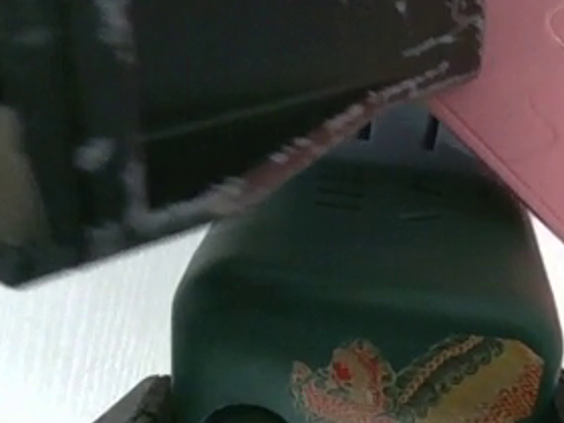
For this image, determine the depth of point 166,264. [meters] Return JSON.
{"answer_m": 0.223}
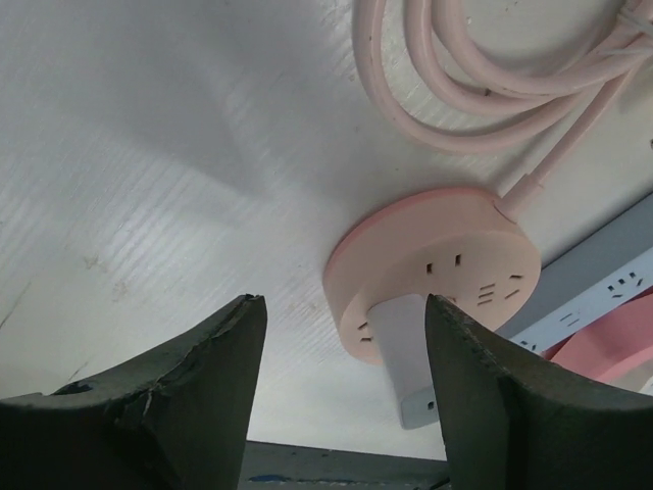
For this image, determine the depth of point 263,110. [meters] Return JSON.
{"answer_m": 0.152}
